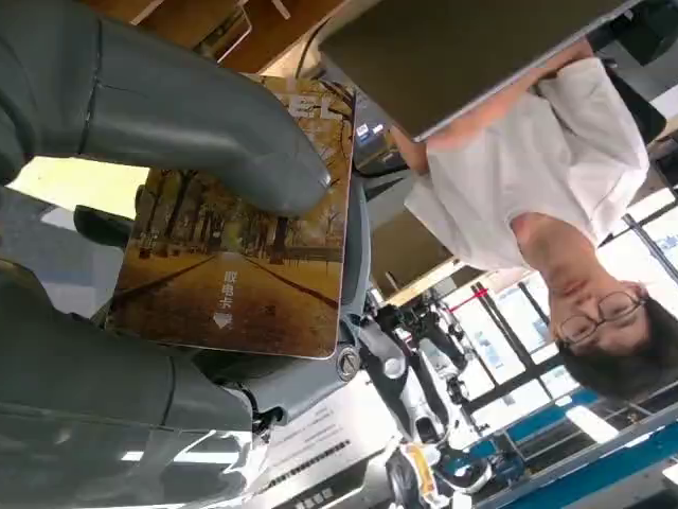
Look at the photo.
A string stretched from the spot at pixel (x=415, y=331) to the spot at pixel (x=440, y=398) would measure 8.8 feet.
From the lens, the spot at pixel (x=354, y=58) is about 1.2 feet away.
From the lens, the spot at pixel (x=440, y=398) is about 6.6 feet away.
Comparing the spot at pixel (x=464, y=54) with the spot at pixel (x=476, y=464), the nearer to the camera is the spot at pixel (x=464, y=54).
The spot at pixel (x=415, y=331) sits 15.2 feet from the camera.
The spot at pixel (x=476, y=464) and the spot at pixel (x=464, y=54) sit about 7.1 feet from each other.
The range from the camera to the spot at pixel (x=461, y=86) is 1.0 feet.
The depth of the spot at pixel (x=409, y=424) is 6.3 feet.
